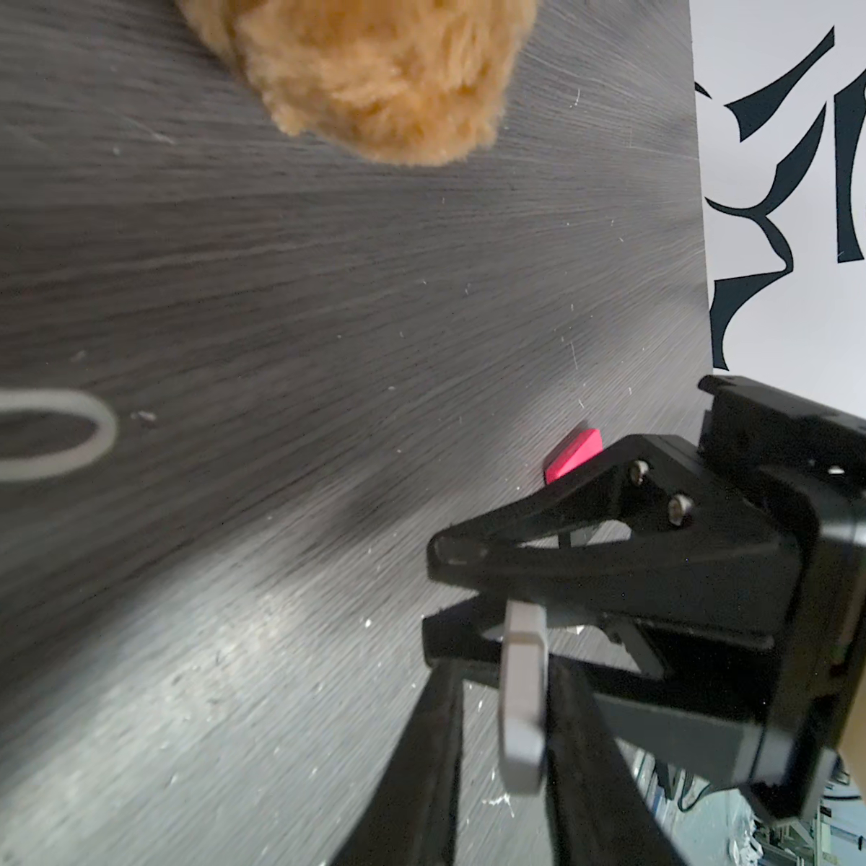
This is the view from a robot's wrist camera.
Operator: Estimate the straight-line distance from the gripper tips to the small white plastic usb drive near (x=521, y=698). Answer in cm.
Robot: about 1.4 cm
